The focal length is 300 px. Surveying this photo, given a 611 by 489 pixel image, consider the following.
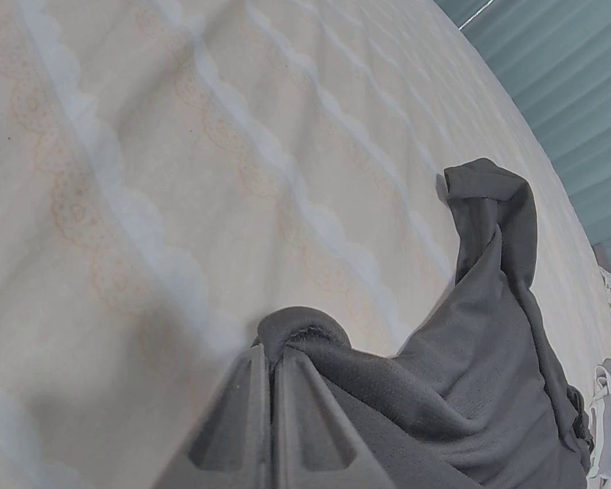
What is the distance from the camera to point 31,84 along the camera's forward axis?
78mm

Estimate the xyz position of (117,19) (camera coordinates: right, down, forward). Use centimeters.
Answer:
(-9.5, -11.4, 10.7)

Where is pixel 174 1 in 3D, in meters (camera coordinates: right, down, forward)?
(-0.077, -0.145, 0.131)

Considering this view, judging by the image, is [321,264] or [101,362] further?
[321,264]

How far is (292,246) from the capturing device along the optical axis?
135mm

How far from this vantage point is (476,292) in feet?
0.629

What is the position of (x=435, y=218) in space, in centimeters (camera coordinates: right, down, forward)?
(9.9, -1.8, 21.9)

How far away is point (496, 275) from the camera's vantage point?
0.708 ft

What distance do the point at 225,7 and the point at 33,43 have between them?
0.410 ft

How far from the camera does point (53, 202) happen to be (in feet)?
0.259

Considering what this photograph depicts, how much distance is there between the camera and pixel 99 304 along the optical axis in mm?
83

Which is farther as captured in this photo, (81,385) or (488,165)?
(488,165)

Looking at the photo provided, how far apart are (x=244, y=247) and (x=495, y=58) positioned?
1.613 m

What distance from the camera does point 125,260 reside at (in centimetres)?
9.2

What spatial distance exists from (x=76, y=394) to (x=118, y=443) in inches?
0.81

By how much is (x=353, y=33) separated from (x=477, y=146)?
222 mm

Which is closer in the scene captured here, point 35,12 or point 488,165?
point 35,12

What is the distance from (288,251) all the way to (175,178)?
0.058 metres

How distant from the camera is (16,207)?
0.233ft

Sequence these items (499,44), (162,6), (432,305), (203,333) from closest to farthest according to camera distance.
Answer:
(203,333)
(162,6)
(432,305)
(499,44)

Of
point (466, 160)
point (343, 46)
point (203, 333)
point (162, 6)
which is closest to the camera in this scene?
point (203, 333)

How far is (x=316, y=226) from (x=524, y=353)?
8.78 inches

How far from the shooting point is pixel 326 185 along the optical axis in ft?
0.522
